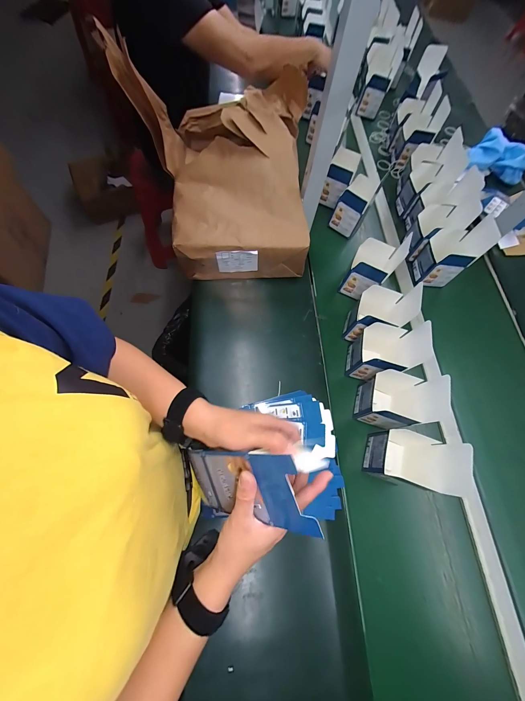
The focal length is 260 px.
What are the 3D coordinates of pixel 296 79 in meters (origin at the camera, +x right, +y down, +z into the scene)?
(0.085, -0.683, 0.667)

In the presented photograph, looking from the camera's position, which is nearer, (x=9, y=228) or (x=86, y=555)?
(x=86, y=555)

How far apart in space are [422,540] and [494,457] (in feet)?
0.931

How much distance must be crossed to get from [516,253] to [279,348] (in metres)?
0.753

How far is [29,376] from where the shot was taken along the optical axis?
181 millimetres

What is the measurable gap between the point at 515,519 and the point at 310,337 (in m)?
0.570

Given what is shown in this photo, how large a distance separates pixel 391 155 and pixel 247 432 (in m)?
1.048

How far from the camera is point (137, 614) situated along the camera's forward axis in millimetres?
187

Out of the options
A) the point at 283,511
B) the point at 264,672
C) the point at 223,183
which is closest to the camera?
the point at 283,511

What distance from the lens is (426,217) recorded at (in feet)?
2.251

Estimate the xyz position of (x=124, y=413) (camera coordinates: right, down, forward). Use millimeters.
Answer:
(-116, 53, 223)

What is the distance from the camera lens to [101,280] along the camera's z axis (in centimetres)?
146.5

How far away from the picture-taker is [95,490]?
0.188 m

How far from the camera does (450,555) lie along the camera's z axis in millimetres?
498

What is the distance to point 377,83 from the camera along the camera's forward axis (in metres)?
0.857

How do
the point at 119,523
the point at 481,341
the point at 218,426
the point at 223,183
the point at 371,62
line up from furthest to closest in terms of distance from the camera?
1. the point at 371,62
2. the point at 481,341
3. the point at 223,183
4. the point at 218,426
5. the point at 119,523

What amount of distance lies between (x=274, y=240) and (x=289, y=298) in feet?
0.497

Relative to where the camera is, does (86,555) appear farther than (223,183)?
No

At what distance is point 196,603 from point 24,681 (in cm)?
16.9

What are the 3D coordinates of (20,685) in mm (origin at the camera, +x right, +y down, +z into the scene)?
(-120, 166, 131)

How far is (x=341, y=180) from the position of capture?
0.716 meters

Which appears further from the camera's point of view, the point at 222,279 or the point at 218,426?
the point at 222,279

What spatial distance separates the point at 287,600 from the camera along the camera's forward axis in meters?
0.469
